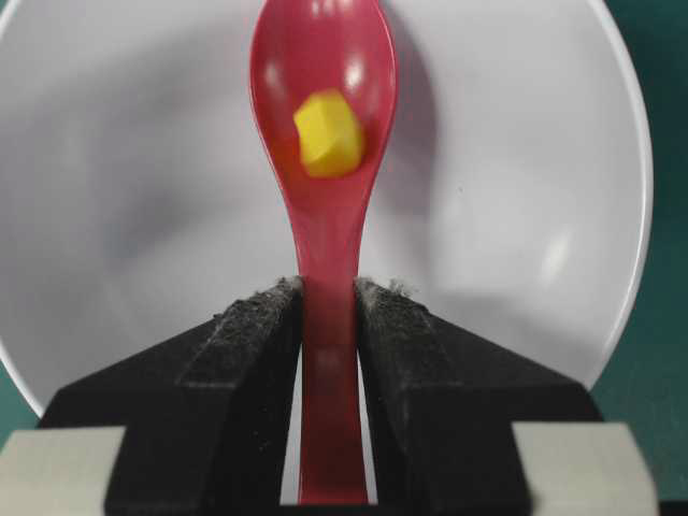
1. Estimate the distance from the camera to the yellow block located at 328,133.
152 mm
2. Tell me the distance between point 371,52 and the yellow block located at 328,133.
27 mm
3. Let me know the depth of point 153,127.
199 mm
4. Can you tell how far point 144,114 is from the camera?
196 mm
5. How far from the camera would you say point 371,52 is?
165 mm
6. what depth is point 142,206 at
203 mm
